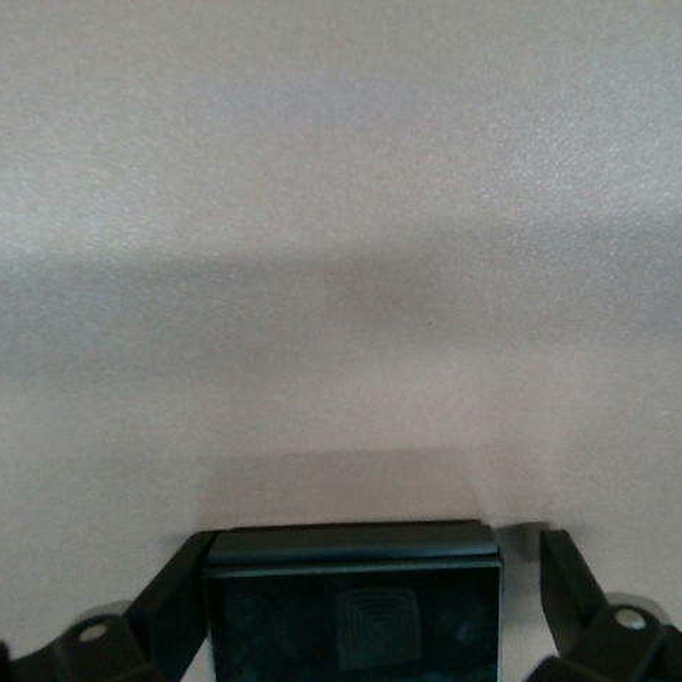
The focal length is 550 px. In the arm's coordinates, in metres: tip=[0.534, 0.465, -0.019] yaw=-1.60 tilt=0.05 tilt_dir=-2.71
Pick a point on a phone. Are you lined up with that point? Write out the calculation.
Phone: at (354, 604)
Spot straight below the gripper: (382, 543)
Error right in the image: about -0.005 m
Error up in the image: about 0.003 m
Image right, in the arm's axes = (cos(yaw), sin(yaw)) = (cos(-1.60), sin(-1.60)) = (-0.029, -1.000)
Image up, in the arm's axes = (-sin(yaw), cos(yaw)) = (1.000, -0.029)
Move = error right * image right + error up * image up = -0.005 * (-0.029, -1.000) + 0.003 * (1.000, -0.029) = (0.003, 0.005) m
Target = tip + move = (0.534, 0.465) + (0.003, 0.005) = (0.537, 0.470) m
Length of the move = sqrt(0.003^2 + 0.005^2) = 0.006 m
Lined up (within 0.02 m)? 0.006 < 0.02, so yes
